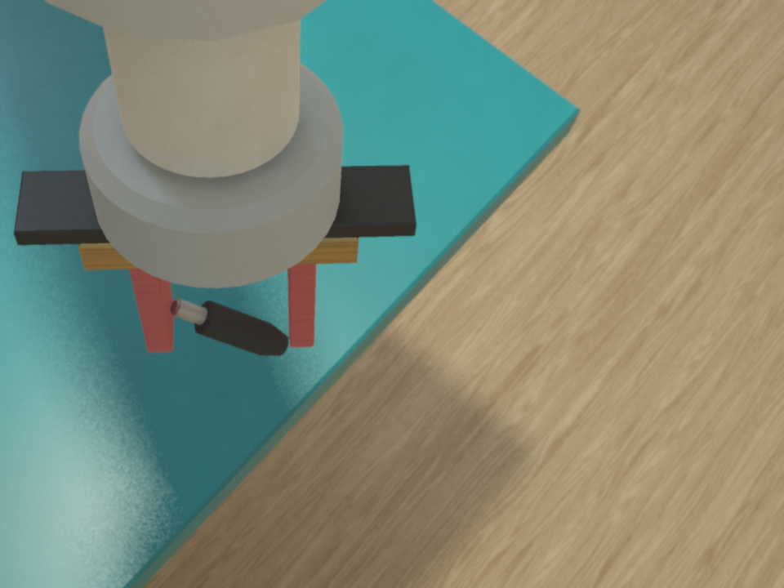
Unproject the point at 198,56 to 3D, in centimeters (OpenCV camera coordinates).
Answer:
(-3.9, -4.7, 21.0)

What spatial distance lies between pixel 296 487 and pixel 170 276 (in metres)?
0.94

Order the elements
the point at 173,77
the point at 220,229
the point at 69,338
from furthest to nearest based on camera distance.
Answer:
the point at 69,338 → the point at 220,229 → the point at 173,77

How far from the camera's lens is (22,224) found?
0.883 feet

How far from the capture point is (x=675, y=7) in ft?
5.01

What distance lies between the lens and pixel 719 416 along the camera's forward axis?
126.4cm

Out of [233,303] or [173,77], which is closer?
[173,77]

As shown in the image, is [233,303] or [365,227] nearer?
[365,227]

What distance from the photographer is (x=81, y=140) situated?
25.2cm

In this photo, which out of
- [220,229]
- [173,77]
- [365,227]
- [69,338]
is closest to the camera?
[173,77]

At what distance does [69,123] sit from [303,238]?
0.36m

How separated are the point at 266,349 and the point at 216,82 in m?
0.14

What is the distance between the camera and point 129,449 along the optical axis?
50.3 centimetres

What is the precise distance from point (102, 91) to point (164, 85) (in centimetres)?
4.6

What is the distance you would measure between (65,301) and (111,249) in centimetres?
26.9

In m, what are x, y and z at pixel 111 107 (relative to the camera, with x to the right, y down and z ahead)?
(-0.068, -0.045, 0.254)

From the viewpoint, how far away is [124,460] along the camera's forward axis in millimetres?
501

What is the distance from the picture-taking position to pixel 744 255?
1364 mm

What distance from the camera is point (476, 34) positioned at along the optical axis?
634mm

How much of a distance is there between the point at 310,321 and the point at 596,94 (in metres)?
1.20

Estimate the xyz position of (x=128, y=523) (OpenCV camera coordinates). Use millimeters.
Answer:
(-122, 106, 489)

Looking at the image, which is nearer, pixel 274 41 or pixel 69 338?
pixel 274 41

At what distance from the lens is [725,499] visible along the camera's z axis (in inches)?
48.08
